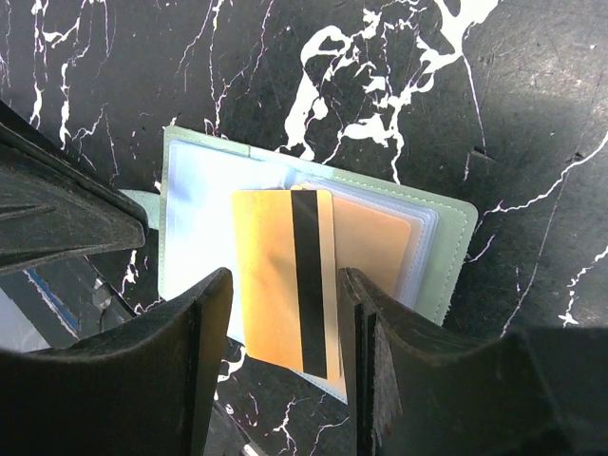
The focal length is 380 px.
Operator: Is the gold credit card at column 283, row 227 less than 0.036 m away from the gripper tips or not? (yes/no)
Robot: yes
